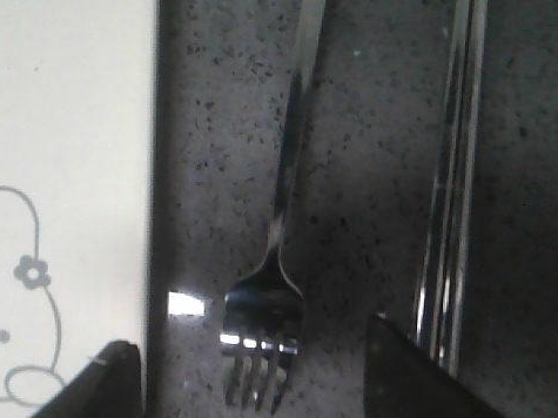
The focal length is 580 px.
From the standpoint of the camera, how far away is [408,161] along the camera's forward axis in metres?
0.180

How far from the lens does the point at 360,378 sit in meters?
0.184

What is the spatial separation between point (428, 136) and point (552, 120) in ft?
0.117

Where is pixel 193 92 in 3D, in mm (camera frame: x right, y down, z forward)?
(-27, -37, 181)

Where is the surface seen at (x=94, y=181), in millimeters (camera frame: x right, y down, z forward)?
(-59, -9, 181)

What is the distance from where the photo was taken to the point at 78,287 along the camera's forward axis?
0.184m

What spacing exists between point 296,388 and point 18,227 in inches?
4.08

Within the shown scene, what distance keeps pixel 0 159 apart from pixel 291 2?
104mm

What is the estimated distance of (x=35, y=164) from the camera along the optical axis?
18.2cm

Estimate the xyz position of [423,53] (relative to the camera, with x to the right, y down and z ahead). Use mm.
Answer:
(43, -47, 178)

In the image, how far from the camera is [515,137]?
0.585ft

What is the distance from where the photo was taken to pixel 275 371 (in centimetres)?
18.5

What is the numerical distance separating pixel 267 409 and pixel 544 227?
10.2 cm

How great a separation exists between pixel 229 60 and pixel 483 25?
76mm

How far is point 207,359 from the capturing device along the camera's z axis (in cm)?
18.6

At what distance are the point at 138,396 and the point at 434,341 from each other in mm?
105

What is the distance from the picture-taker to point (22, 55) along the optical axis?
180 millimetres

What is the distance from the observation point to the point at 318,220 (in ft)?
0.596
